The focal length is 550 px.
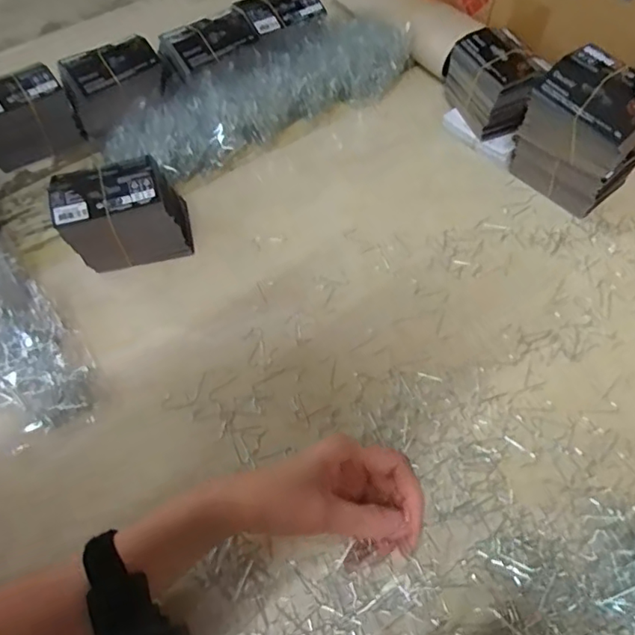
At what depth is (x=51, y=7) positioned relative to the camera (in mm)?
816

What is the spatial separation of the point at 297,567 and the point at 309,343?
18.9 cm

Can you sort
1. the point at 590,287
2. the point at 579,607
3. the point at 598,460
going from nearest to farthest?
the point at 579,607 → the point at 598,460 → the point at 590,287

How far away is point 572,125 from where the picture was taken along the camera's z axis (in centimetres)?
50.3

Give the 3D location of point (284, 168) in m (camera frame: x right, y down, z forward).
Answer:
(-0.039, -0.174, 0.640)

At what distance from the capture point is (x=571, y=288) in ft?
1.76

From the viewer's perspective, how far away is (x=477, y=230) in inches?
22.56

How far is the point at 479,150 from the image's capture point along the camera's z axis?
631 millimetres

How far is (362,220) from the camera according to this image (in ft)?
1.91

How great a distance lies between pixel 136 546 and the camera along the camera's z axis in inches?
13.40

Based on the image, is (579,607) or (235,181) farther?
(235,181)

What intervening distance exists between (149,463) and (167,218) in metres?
0.23

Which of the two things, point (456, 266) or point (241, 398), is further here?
point (456, 266)

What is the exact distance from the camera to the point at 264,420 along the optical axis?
0.46m

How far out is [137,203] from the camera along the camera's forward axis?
51.1 centimetres

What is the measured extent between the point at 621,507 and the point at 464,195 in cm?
33.8

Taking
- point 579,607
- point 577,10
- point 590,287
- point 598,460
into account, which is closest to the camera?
point 579,607

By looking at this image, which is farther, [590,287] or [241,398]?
[590,287]

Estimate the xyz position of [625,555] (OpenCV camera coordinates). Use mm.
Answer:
(227, 176, 404)

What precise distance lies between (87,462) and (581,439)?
0.41 meters

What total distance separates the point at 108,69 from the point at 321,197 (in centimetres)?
27.5

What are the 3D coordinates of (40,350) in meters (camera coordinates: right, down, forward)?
(-0.247, 0.029, 0.487)

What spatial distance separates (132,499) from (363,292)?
275 millimetres
